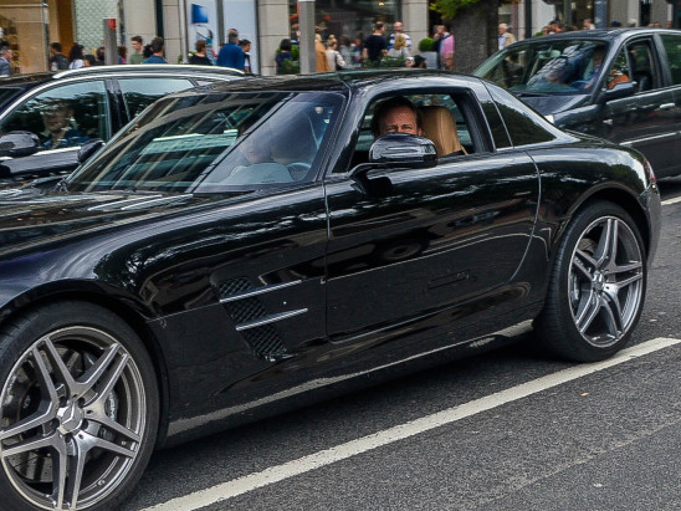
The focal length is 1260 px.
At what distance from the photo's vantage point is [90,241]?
4.41 m

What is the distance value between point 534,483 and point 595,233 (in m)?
2.11

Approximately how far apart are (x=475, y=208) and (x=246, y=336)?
57.8 inches

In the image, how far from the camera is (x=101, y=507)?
4.31 meters

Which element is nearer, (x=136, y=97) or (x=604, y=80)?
(x=136, y=97)

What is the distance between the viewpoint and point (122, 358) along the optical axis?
14.3 feet

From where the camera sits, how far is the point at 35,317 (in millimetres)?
4108

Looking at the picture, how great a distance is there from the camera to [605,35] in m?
12.9

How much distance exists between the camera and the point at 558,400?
19.3ft

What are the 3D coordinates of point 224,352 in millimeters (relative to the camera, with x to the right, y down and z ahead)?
(-435, 362, 4686)

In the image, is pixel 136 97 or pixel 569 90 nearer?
pixel 136 97

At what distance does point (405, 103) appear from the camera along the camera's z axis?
575 cm

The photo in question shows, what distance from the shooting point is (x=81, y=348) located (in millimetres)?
4289

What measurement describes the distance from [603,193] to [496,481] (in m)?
2.26

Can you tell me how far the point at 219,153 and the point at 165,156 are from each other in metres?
0.33

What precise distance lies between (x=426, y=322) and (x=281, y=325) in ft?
2.93

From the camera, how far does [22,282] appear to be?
411 centimetres

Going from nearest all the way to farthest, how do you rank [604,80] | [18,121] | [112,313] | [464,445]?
[112,313], [464,445], [18,121], [604,80]

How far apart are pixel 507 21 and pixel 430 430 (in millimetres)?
31583

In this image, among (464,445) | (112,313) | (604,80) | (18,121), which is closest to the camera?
(112,313)

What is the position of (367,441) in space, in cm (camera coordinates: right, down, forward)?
(11, 78, 525)

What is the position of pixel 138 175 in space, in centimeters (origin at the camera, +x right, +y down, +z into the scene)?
(-87, -34, 540)

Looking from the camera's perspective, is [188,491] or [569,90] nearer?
[188,491]
